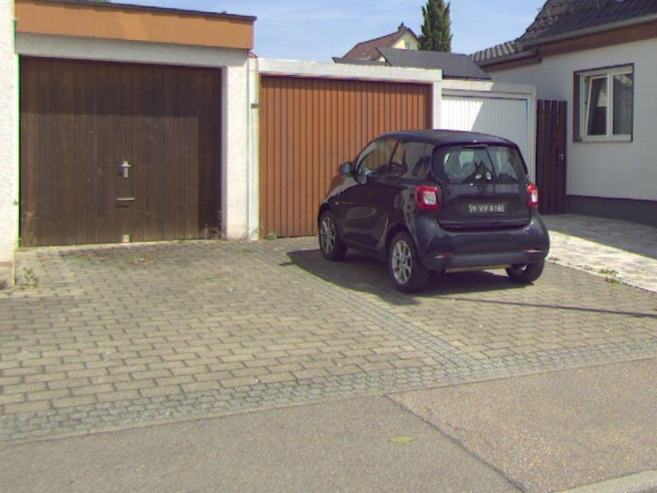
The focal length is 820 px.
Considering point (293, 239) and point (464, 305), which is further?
point (293, 239)

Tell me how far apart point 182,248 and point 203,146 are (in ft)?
6.34

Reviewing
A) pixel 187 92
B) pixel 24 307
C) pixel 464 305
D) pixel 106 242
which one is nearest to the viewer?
pixel 24 307

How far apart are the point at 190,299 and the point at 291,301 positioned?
842mm

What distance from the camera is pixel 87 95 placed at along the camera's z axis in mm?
10694

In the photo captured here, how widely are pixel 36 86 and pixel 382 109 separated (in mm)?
4562

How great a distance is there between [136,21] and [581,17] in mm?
8297

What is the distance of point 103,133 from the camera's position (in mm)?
10858

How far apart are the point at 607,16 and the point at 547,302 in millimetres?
8018

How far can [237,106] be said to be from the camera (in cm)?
1118

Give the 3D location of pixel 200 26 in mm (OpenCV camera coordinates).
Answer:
(-1623, -2735, 10745)

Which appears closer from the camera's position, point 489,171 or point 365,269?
point 489,171

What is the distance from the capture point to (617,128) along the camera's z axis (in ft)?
52.5

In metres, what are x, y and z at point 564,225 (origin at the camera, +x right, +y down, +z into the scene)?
(3.70, -0.29, 12.48)

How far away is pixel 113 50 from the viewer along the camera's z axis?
34.4ft

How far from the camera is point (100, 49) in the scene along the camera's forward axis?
34.3 ft

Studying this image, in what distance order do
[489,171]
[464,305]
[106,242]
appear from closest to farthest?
[464,305], [489,171], [106,242]

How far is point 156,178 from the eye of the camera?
36.7 ft

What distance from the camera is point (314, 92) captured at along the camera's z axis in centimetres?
1158

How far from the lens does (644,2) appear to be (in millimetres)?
13109

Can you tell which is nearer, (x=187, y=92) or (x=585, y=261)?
(x=585, y=261)

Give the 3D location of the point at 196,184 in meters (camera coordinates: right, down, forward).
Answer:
(-1.73, -0.81, 11.37)

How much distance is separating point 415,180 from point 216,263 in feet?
7.94
